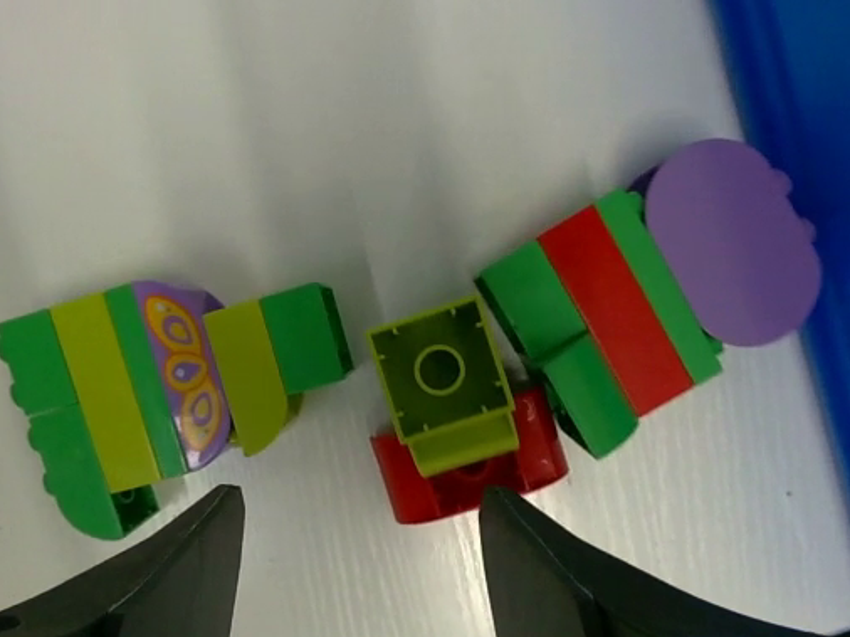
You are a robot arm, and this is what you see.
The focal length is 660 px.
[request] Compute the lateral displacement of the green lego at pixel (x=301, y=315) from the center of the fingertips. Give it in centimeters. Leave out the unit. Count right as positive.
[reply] -1.8
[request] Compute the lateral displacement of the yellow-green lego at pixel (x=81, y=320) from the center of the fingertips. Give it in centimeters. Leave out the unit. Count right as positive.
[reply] -8.9
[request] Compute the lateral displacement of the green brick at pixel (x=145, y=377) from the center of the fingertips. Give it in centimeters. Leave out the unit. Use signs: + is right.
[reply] -6.9
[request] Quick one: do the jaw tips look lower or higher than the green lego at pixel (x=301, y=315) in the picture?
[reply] lower
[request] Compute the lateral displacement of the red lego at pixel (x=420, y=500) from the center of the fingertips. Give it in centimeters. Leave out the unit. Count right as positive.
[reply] 1.9
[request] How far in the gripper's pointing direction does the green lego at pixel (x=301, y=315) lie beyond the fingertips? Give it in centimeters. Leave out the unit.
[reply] 7.5
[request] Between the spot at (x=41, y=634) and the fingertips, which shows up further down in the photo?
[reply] the spot at (x=41, y=634)
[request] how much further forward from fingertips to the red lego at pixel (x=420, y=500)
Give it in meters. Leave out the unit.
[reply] 0.040
